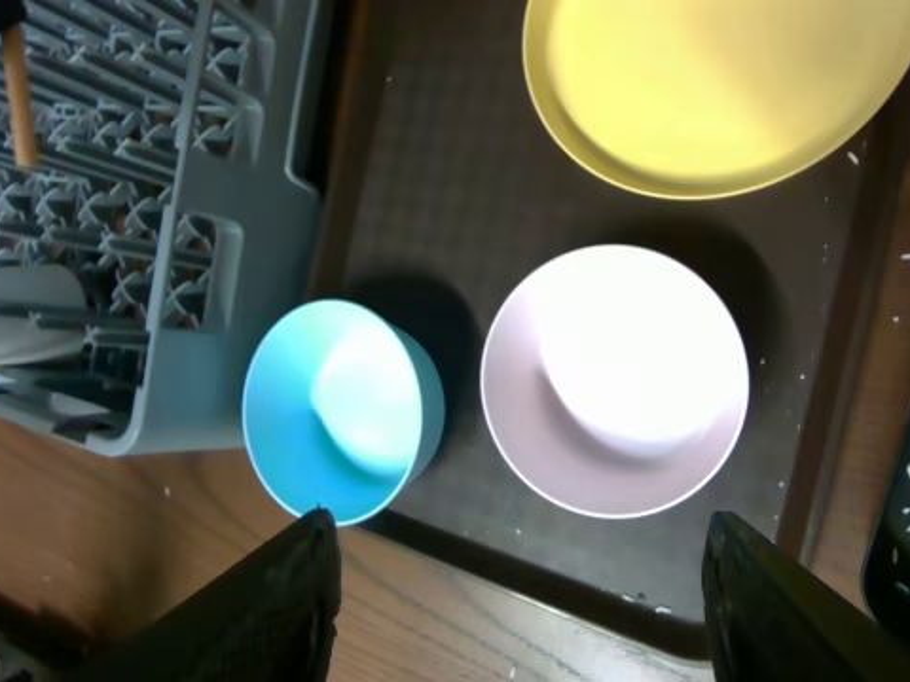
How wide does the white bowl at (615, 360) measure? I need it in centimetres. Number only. 12
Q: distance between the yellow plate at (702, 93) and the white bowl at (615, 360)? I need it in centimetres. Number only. 14
